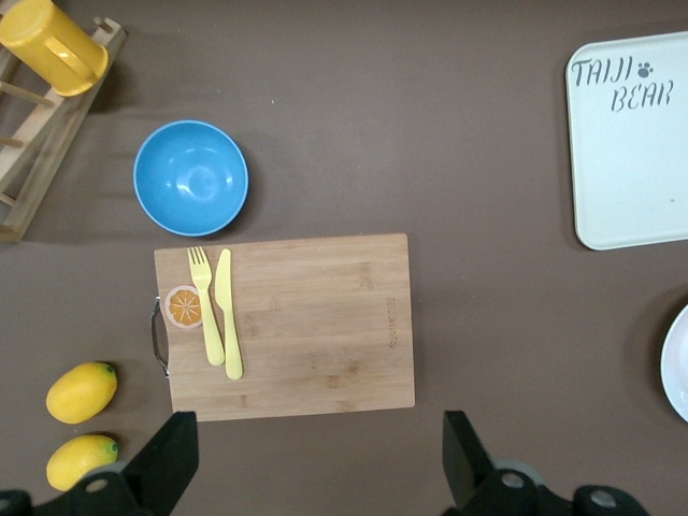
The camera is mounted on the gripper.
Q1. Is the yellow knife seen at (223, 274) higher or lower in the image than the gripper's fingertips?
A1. In the image, the yellow knife seen at (223, 274) appears higher than the gripper's fingertips.

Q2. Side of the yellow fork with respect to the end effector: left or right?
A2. Confirmed: left.

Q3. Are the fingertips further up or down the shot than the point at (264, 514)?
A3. The fingertips are further up in the shot.

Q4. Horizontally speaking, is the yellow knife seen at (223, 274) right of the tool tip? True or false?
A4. False

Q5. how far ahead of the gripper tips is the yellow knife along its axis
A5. About 377 mm.

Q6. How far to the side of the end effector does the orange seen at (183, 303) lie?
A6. Roughly 204 mm to the left.

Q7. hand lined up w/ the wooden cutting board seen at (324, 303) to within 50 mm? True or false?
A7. True

